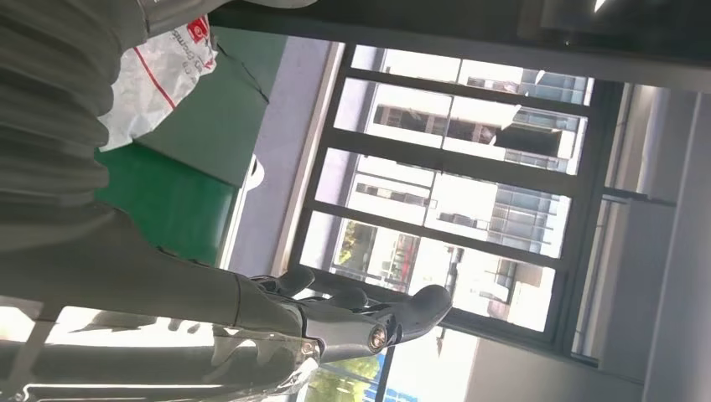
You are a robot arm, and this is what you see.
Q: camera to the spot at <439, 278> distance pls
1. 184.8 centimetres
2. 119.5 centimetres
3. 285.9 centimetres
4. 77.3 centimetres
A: 3
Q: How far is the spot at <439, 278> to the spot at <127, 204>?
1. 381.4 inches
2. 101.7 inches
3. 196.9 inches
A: 2
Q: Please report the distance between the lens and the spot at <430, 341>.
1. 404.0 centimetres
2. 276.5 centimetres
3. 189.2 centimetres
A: 2
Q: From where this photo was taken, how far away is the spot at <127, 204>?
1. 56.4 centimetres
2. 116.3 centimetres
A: 1
